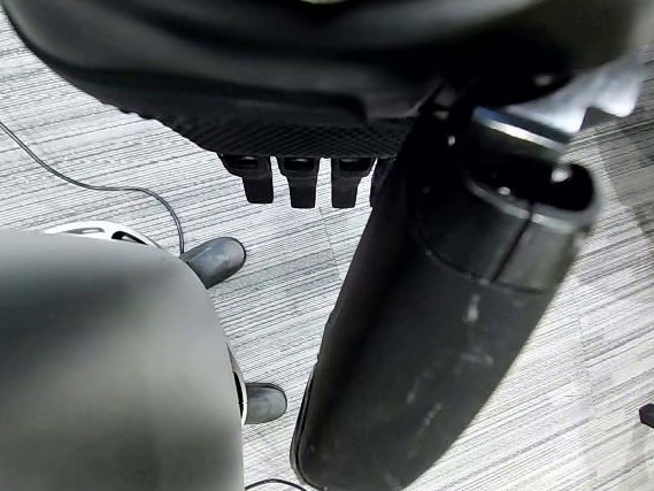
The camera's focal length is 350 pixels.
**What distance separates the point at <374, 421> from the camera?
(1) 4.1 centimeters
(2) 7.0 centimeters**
(2)

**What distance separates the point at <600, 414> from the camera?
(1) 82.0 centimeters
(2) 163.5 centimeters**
(1)

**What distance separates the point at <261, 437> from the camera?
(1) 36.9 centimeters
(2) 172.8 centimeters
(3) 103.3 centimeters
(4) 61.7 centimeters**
(4)

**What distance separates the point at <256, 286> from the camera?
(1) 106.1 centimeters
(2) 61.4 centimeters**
(2)

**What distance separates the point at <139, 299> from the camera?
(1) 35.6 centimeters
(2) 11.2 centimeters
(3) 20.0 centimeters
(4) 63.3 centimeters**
(2)

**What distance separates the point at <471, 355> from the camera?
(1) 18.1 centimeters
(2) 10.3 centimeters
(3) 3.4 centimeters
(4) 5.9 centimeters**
(4)

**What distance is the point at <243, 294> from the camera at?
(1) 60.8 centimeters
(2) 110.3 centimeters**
(1)

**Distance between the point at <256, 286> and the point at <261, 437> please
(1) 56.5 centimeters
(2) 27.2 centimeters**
(2)

